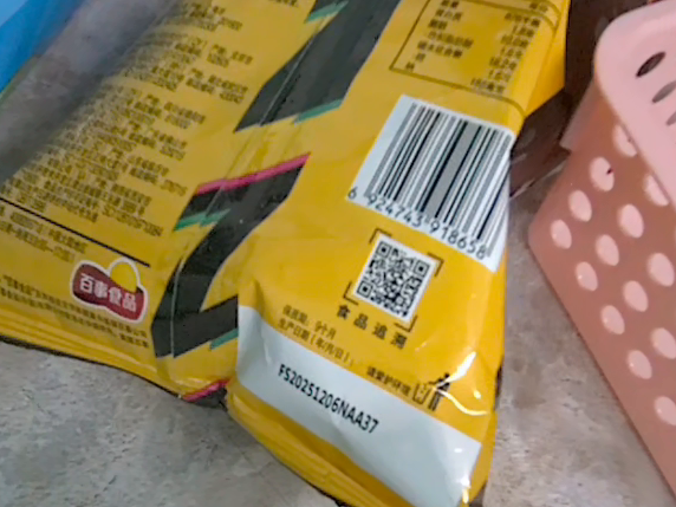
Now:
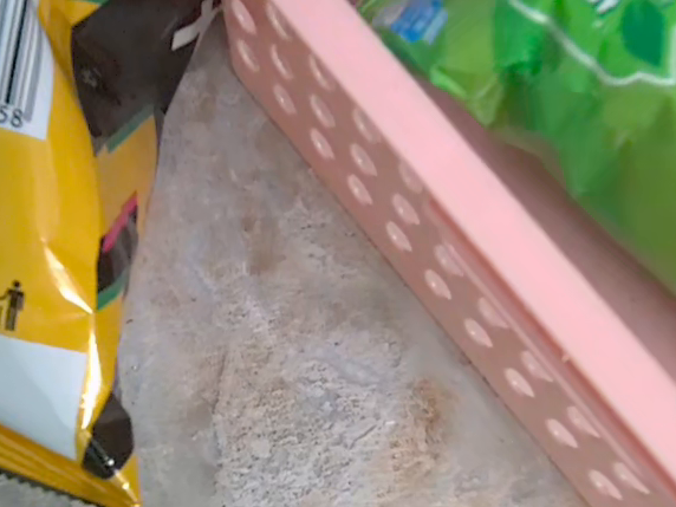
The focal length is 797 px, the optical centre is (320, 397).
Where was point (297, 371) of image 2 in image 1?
[543, 499]
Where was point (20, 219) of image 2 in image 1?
[464, 327]
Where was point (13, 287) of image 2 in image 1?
[443, 378]
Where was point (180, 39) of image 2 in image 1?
hidden
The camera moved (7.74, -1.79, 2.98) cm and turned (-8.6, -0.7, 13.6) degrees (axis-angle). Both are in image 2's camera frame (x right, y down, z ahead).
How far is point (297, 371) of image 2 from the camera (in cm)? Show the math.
Same point in image 1: (543, 499)
Lens distortion: small
With the camera's turn undone = (543, 499) rotated by (8.6, 0.7, -13.6) degrees = (556, 324)
Disparity in x = 556 - 297 = 259 px
Pixels from centre = 556 - 320 = 236 px
Depth = (focal length · move right - pixels from centre · move ahead) / disparity = (797 · 7.74 - 236 · 2.98) / 259 = (6168.78 - 703.28) / 259 = 5465.5 / 259 = 21.1 cm
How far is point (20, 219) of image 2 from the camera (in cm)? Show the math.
Same point in image 1: (464, 327)
Lens distortion: small, but non-square pixels can throw off triangulation
Depth by eye ≈ 13.7 cm
